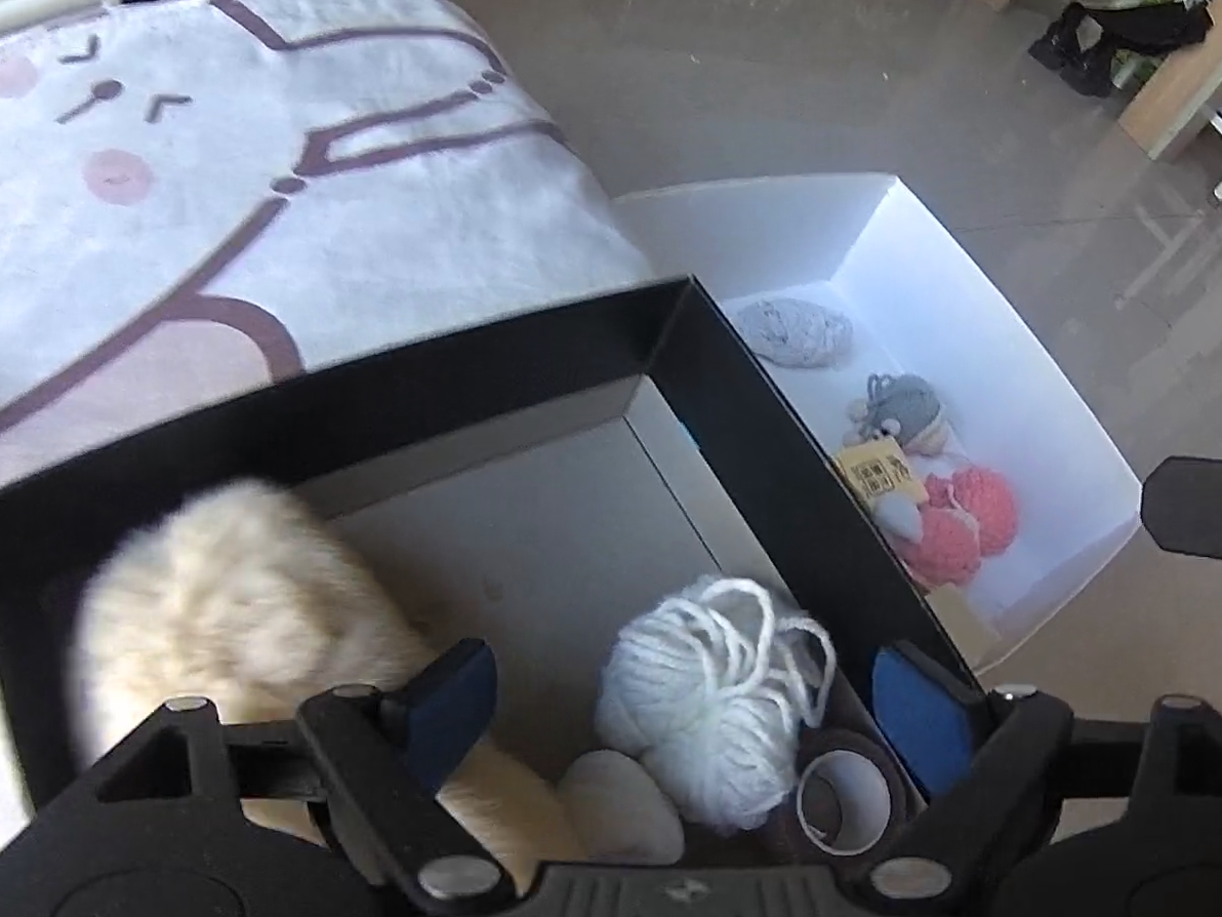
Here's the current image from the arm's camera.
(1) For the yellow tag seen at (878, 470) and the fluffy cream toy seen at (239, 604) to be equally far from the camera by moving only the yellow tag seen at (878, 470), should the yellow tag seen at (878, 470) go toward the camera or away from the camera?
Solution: Toward the camera
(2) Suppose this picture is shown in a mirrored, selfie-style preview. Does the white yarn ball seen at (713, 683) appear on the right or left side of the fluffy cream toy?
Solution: Left
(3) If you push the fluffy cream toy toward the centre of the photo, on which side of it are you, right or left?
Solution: Left
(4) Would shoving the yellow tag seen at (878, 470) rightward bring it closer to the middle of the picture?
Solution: No
